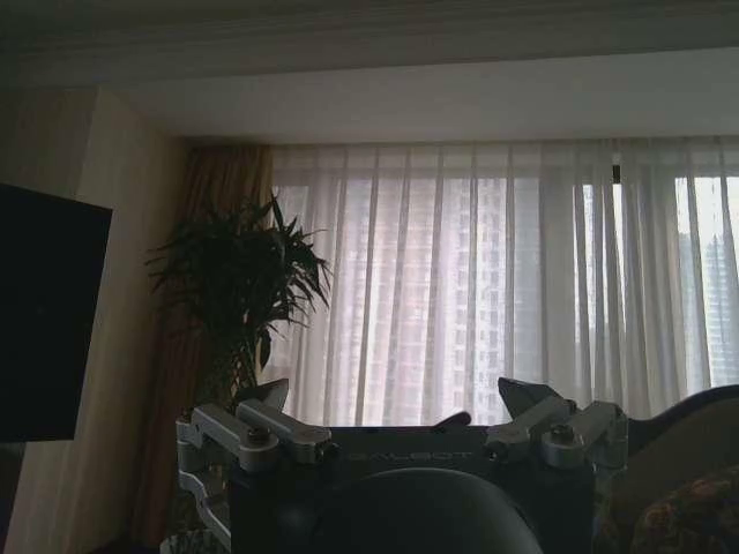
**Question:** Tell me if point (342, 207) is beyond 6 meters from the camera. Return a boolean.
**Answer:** False

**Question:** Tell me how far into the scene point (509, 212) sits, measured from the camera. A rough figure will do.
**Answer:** About 2.5 meters

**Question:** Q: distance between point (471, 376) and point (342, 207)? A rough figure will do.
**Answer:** About 1.2 meters

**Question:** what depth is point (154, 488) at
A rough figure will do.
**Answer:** About 2.3 meters

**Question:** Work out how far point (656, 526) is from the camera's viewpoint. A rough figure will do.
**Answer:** About 1.4 meters

